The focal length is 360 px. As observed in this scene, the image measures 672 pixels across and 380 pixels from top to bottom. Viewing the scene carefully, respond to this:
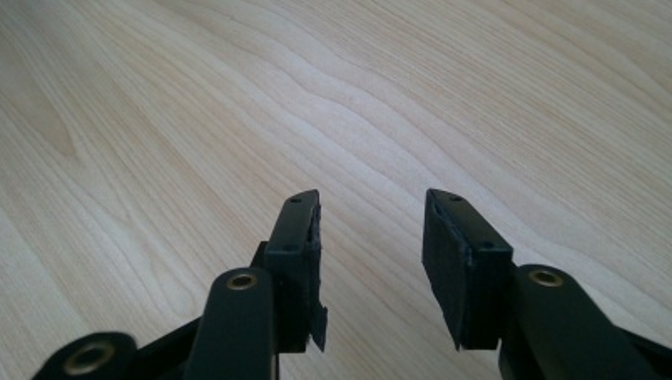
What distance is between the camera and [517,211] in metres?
0.160

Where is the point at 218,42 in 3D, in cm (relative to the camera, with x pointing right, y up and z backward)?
(-6.7, 8.3, -20.7)

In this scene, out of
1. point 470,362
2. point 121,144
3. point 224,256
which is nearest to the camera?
point 470,362

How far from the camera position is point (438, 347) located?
0.141 m

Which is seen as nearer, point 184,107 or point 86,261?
point 86,261

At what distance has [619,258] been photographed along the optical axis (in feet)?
0.492

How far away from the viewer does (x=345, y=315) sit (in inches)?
5.83

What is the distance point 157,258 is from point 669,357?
169 mm

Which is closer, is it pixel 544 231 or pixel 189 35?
pixel 544 231

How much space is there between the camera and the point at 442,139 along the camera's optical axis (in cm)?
17.6

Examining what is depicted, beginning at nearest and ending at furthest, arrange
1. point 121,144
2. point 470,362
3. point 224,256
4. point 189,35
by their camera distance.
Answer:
point 470,362 < point 224,256 < point 121,144 < point 189,35

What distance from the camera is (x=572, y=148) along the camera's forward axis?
0.170 meters

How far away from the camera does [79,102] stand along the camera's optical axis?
19.6cm

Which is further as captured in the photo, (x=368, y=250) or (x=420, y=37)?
(x=420, y=37)

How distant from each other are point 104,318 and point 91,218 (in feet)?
0.156

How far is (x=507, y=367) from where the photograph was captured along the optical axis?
7.0 cm

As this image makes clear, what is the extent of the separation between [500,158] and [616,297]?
0.074 metres

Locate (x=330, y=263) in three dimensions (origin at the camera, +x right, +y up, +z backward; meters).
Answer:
(-0.002, -0.032, -0.156)

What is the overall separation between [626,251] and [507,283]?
120mm

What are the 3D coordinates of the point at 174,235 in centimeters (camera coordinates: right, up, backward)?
(-7.3, -2.0, -16.5)

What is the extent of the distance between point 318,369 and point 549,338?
0.106 meters

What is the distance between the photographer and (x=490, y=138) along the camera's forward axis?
0.573 feet

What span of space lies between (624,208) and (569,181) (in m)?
0.025
